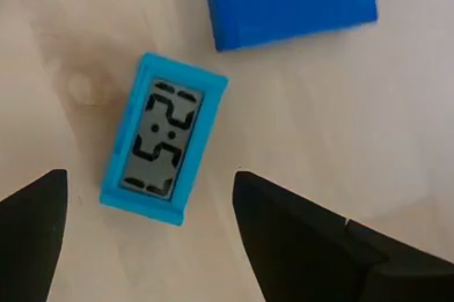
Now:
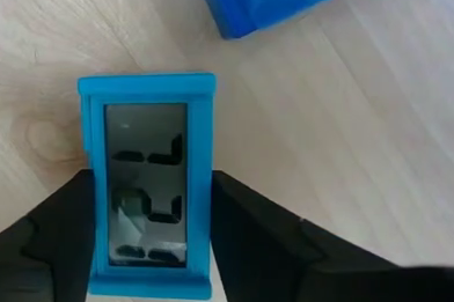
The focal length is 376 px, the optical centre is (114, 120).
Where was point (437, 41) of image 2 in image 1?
[343, 87]
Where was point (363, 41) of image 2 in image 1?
[301, 75]
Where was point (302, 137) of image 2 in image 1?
[253, 128]
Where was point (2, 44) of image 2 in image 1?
[68, 12]
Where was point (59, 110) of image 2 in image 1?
[95, 68]
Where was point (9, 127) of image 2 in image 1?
[55, 71]
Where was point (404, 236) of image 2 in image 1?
hidden
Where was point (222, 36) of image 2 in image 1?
[217, 47]
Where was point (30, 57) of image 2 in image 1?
[85, 26]
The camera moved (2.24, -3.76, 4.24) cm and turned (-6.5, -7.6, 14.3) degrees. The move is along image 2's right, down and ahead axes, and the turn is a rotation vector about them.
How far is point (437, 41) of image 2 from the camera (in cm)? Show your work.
Match in image 1: (343, 87)
Lens distortion: small
Corrected for the turn = (343, 87) rotated by (6.5, 7.6, -14.3) degrees = (401, -31)
Disparity in y = -31 - 41 = -72 px
Pixels from centre = -31 - 120 = -151 px
Depth = (focal length × move down - pixels from centre × move ahead) / disparity = (376 × (-3.76) - (-151) × 4.24) / (-72) = (-1413.76 - (-640.24)) / (-72) = -773.52 / (-72) = 10.7 cm
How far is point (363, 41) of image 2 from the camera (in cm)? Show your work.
Match in image 1: (301, 75)
Lens distortion: small
Corrected for the turn = (301, 75) rotated by (6.5, 7.6, -14.3) degrees = (349, -31)
Disparity in y = -31 - 41 = -72 px
Pixels from centre = -31 - 120 = -151 px
Depth = (focal length × move down - pixels from centre × move ahead) / disparity = (376 × (-3.76) - (-151) × 4.24) / (-72) = (-1413.76 - (-640.24)) / (-72) = -773.52 / (-72) = 10.7 cm
